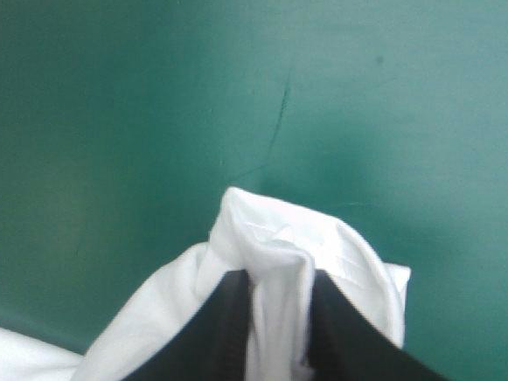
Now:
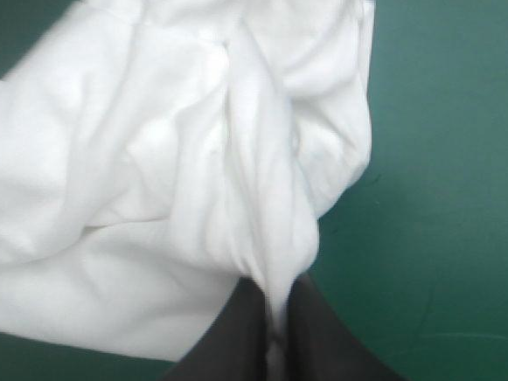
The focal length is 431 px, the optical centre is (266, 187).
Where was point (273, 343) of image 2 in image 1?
on the gripper
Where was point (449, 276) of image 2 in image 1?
out of view
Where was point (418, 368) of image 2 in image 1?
out of view
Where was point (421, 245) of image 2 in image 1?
out of view
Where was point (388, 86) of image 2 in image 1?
[428, 356]
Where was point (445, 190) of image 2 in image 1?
out of view
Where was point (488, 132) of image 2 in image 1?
out of view
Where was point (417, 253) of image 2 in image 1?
out of view
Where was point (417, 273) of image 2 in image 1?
out of view
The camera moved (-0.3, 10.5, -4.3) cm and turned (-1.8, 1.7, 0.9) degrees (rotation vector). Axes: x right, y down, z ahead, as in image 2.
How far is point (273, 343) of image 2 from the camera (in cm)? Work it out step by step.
Same point in image 1: it moves with the camera, so can't triangulate
Estimated depth ≈ 11.0 cm
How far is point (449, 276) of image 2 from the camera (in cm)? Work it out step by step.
Same point in image 1: out of view, so can't triangulate
Estimated depth ≈ 22.3 cm
